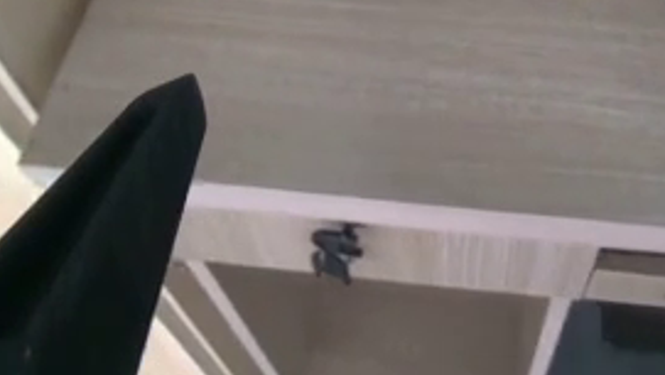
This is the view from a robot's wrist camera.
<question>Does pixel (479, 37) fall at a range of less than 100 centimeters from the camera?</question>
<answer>yes</answer>
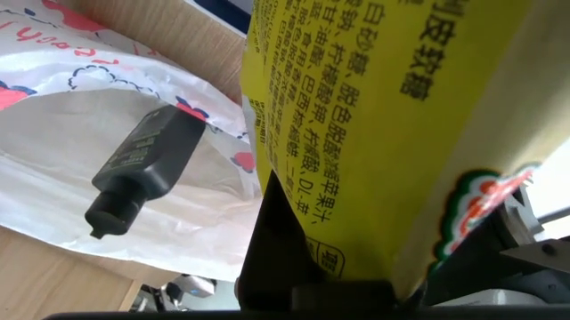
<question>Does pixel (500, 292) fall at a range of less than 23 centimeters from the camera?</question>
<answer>no</answer>
